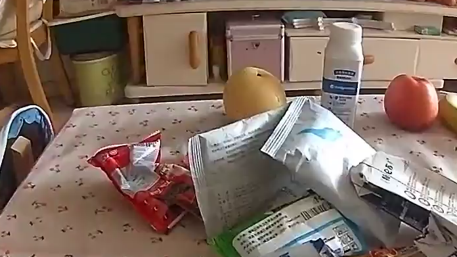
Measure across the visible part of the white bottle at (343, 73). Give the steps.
Physical span: about 4.9 cm
Opposite edges: (322, 71), (362, 75)
Span in the image = sqrt((362 - 322)^2 + (75 - 71)^2) = 40 px
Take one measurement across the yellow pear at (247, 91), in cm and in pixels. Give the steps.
Physical span: about 7.6 cm
Opposite edges: (222, 98), (281, 82)
Span in the image = sqrt((281 - 222)^2 + (98 - 82)^2) = 61 px
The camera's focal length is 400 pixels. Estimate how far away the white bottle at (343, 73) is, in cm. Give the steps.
Depth = focal length * physical span / span in the image = 400 * 4.9 / 40 = 49.0 cm
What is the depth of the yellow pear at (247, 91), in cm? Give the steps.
Depth = focal length * physical span / span in the image = 400 * 7.6 / 61 = 49.8 cm
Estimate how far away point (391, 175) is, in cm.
33.4
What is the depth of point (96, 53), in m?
1.532
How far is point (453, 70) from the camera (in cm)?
159.6
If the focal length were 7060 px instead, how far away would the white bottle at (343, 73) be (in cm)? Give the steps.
Depth = focal length * physical span / span in the image = 7060 * 4.9 / 40 = 864.9 cm
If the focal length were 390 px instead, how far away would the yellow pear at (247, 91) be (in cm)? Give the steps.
Depth = focal length * physical span / span in the image = 390 * 7.6 / 61 = 48.6 cm
